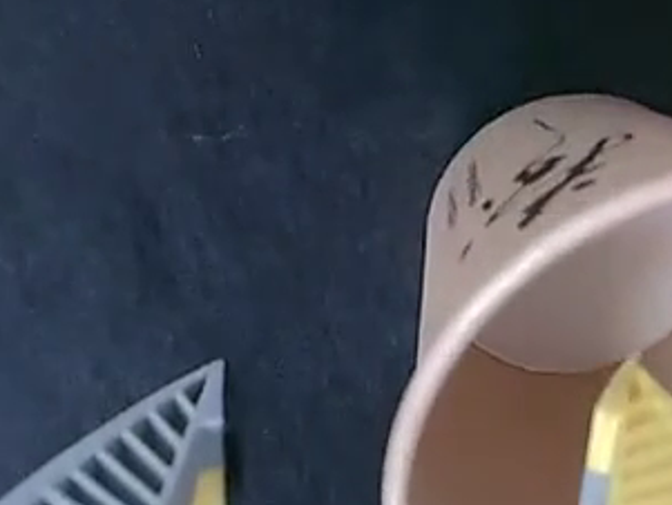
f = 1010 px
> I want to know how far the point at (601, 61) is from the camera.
Maybe 17.8 centimeters.
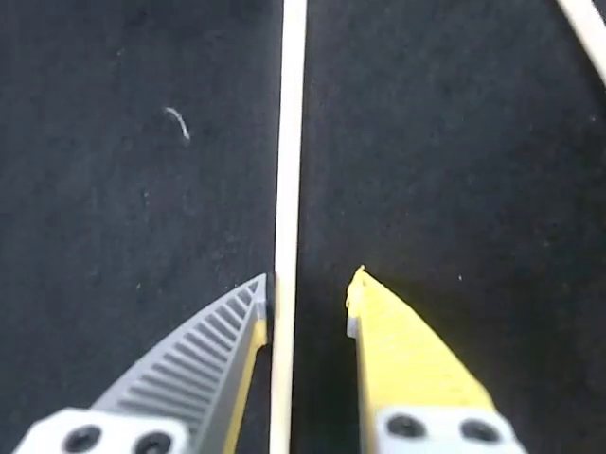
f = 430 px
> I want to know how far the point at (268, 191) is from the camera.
Maybe 14.2 centimeters.
